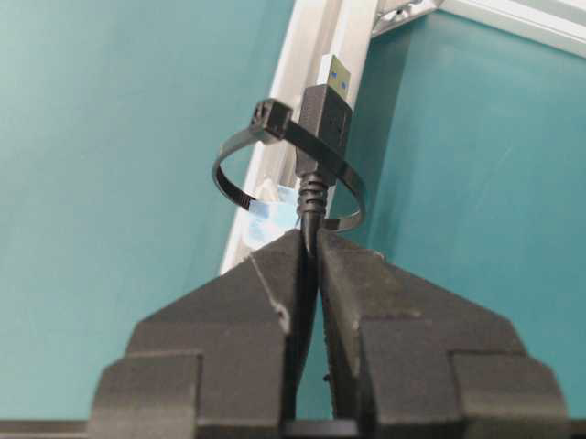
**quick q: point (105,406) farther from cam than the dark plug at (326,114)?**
No.

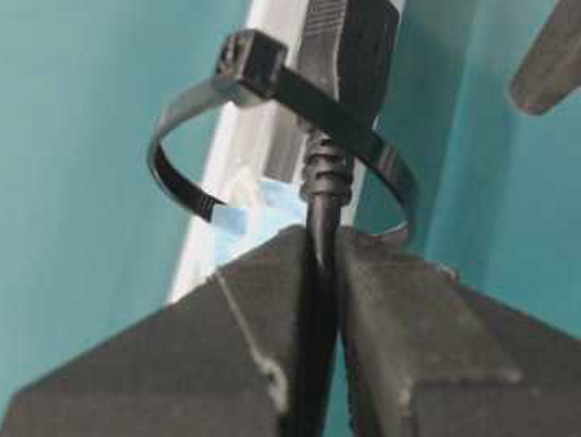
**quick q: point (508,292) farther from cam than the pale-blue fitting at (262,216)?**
Yes.

